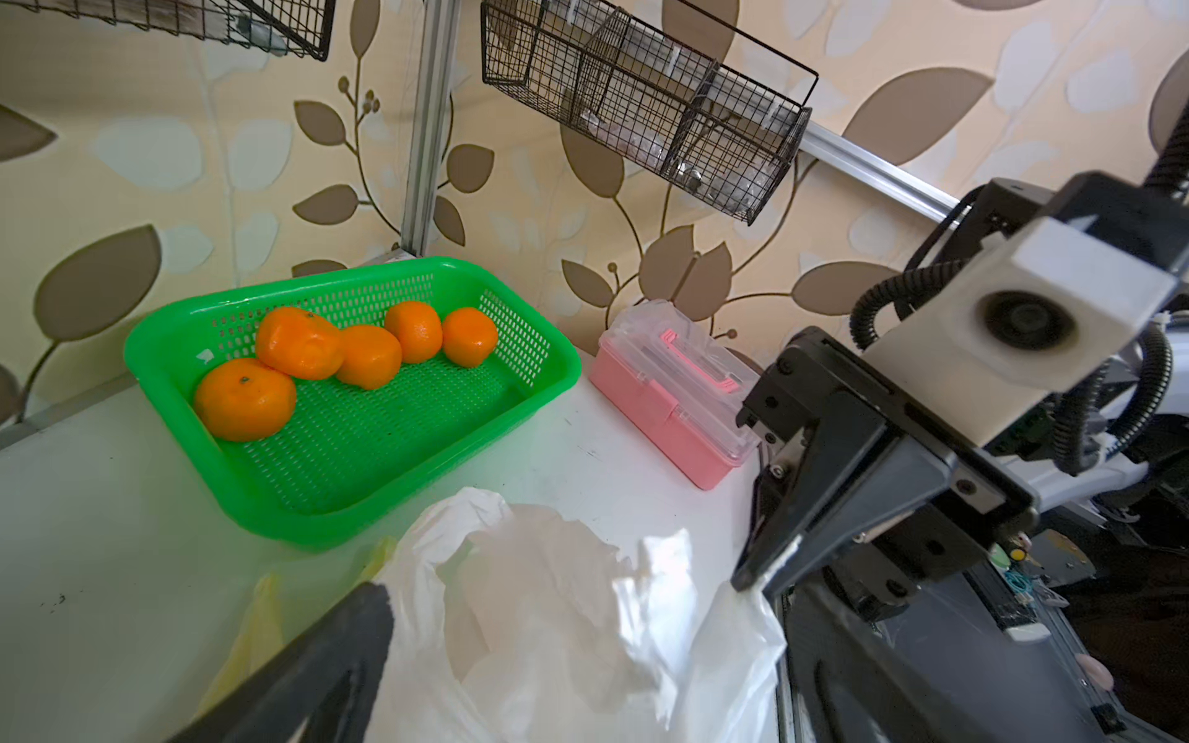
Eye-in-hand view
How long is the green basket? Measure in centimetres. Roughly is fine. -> 38 centimetres.
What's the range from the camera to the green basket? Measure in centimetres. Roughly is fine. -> 39 centimetres.
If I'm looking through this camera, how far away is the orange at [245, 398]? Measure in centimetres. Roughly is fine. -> 37 centimetres.
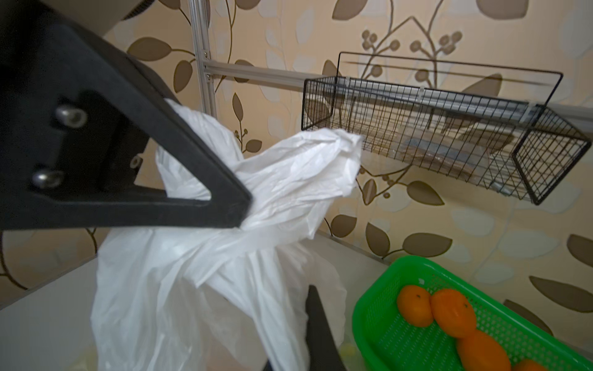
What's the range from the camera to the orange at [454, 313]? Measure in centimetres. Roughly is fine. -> 38 centimetres.
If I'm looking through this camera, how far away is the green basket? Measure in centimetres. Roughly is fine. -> 41 centimetres.
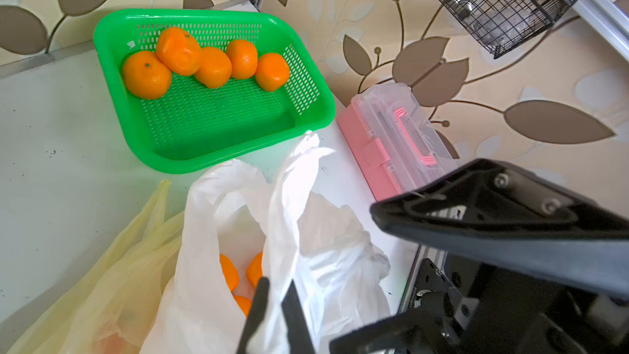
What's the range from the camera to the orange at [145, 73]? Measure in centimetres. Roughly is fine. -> 41 centimetres.
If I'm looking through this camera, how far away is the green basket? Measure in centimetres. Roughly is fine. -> 46 centimetres.
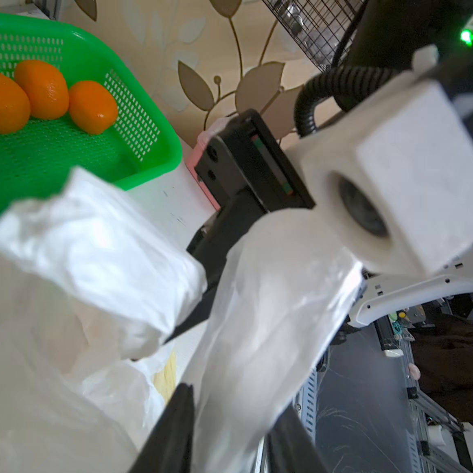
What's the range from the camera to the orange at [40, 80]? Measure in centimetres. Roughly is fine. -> 38 centimetres.
